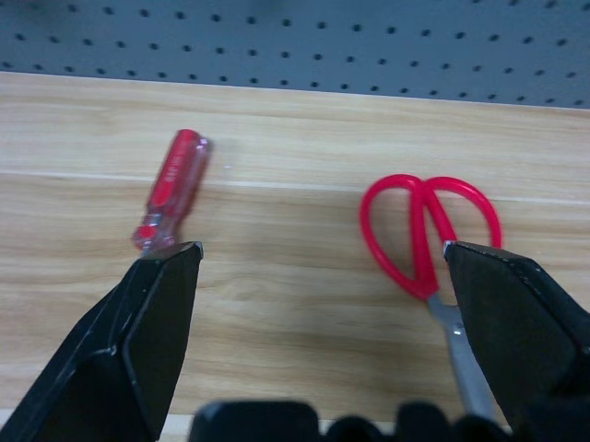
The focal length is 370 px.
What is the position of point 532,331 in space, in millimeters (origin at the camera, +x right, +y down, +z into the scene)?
(45, 20, 68)

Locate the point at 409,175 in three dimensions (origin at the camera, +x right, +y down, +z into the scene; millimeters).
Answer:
(77, -33, 246)

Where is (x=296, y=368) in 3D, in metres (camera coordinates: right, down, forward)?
(0.001, 0.074, 0.184)

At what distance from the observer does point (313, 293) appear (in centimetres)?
20.6

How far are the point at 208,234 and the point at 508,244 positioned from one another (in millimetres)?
183

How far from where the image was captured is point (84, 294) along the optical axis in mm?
203

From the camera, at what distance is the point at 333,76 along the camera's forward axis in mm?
284

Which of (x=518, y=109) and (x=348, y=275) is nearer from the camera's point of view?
(x=348, y=275)

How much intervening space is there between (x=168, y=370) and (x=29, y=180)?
0.23 metres

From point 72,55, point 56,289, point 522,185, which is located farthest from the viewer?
point 72,55

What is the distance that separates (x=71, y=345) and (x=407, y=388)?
0.17 meters

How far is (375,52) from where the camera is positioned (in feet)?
0.87

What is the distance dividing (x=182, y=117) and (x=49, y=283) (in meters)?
0.14

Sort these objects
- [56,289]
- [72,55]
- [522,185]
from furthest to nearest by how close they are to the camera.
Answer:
[72,55]
[522,185]
[56,289]

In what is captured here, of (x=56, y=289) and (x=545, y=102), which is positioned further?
(x=545, y=102)

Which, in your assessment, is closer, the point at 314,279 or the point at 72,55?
the point at 314,279

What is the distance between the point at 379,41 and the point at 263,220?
0.15m

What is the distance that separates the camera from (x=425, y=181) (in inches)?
9.66

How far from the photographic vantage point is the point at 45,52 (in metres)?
0.28

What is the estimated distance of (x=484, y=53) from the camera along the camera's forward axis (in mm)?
256

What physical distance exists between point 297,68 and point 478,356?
250 mm

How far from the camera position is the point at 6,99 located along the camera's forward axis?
280 millimetres

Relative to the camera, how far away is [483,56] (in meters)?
0.26
